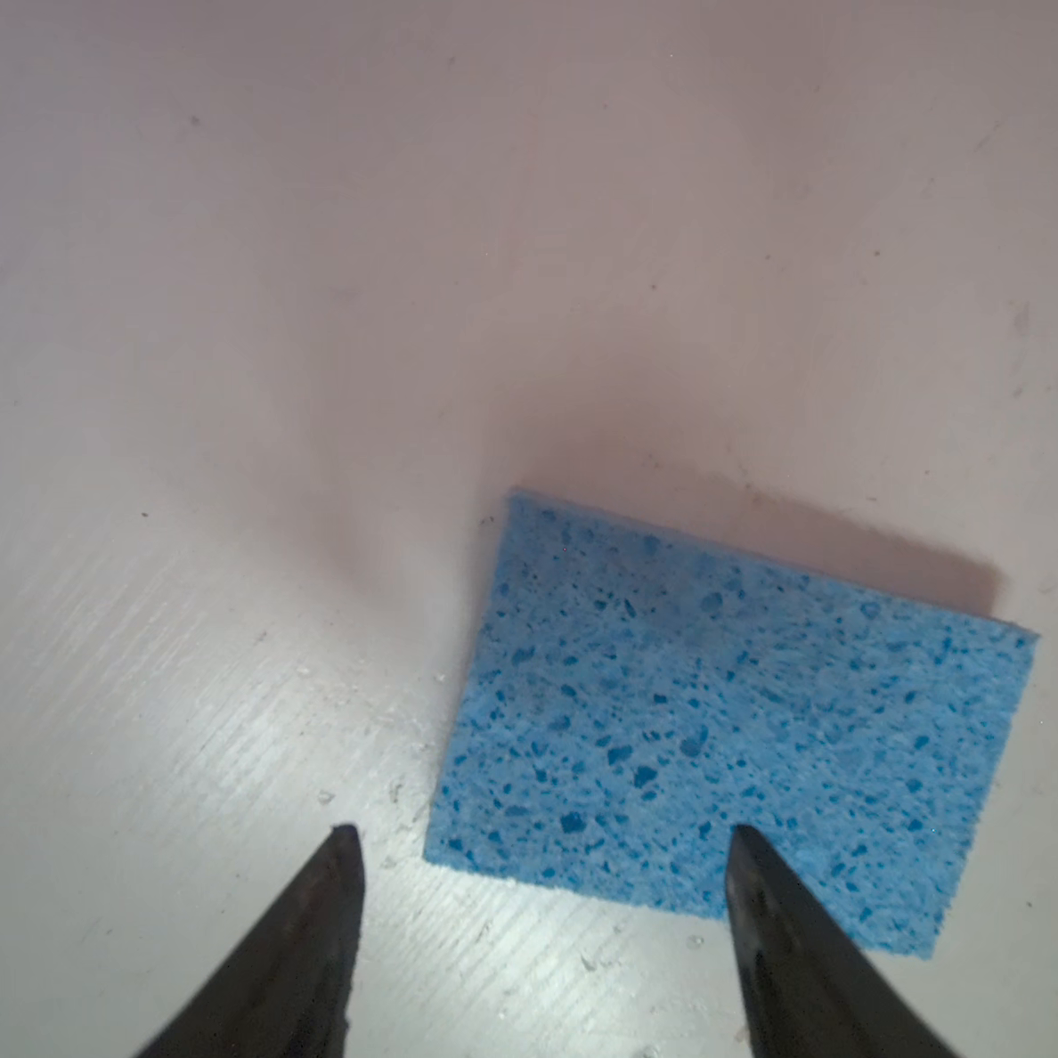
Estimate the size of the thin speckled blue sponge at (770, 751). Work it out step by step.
Physical span ≈ 11.8 cm
Edge pixels: (470, 676), (981, 805)
Span in pixels = √((981 − 470)² + (805 − 676)²) = 527 px
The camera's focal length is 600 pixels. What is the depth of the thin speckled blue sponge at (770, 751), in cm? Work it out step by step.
Depth = focal length × physical span / span in pixels = 600 × 11.8 / 527 = 13.4 cm
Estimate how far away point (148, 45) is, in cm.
11.7
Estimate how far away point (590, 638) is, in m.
0.123
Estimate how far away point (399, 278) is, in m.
0.125
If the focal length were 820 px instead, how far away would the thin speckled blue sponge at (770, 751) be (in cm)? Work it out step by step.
Depth = focal length × physical span / span in pixels = 820 × 11.8 / 527 = 18.4 cm
